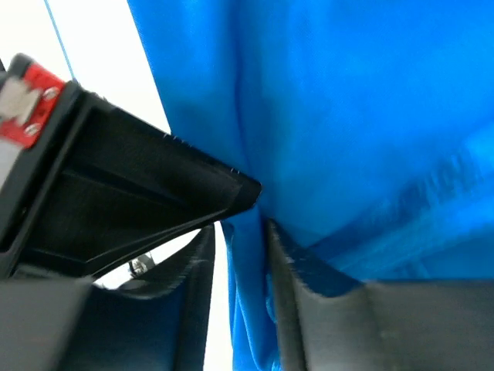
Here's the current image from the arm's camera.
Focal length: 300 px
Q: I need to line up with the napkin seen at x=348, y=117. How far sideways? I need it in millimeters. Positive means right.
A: +38
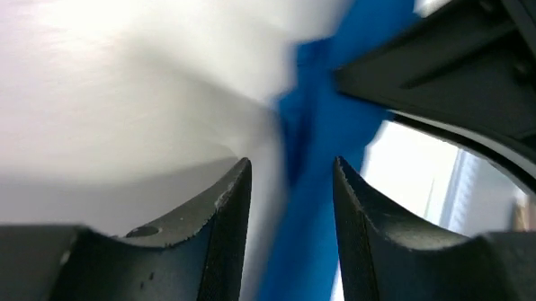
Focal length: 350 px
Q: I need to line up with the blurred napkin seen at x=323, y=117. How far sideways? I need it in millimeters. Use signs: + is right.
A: +16
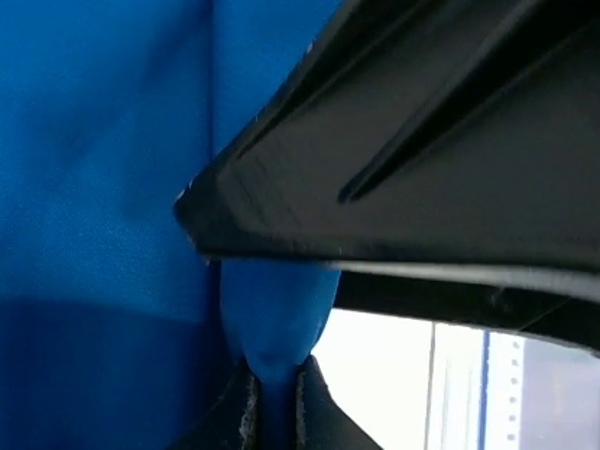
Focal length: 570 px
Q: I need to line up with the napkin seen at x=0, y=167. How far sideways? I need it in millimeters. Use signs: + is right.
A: -50
